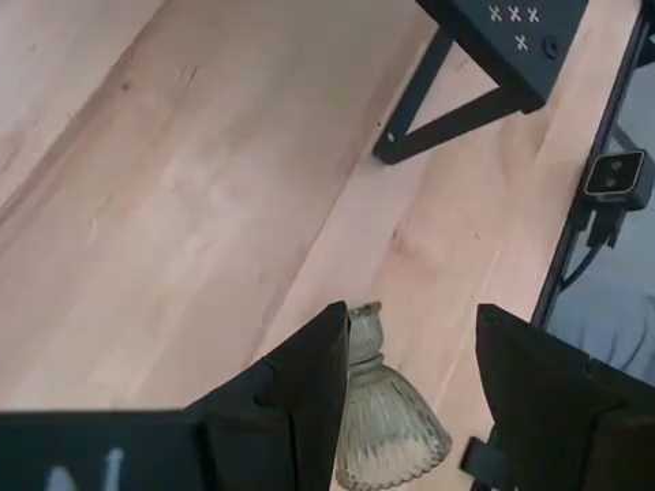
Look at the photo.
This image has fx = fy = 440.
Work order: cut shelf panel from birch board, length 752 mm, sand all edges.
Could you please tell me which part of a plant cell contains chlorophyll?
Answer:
The chloroplasts
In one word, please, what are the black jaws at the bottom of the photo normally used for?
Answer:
Gripping
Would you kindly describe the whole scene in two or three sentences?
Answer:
A pale wooden surface is seen from above, with black gripper jaws at the bottom and a ribbed, greenish glass object near them. At the top is a black angled bracket with small white X marks. On the right, a small black device with a cable sits by the dark edge of the surface.
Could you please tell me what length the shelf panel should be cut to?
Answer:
752 mm
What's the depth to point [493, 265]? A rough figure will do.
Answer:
I'd say 34 cm.
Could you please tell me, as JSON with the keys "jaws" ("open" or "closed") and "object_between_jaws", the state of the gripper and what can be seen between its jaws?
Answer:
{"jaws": "open", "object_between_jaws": "ribbed greenish glass object"}
